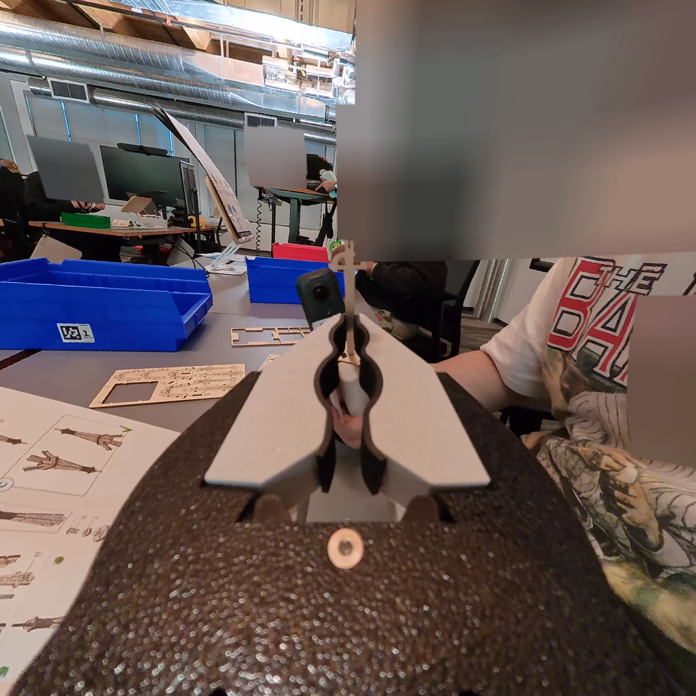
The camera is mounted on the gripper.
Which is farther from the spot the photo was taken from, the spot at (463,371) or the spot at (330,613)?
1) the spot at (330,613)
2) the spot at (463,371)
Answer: 2)
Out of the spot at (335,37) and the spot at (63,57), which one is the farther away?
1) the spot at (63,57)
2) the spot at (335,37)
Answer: 1)
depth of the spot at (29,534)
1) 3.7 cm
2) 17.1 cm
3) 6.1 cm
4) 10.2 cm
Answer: 2)
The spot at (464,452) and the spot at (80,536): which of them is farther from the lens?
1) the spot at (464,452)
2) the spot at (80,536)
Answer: 2)
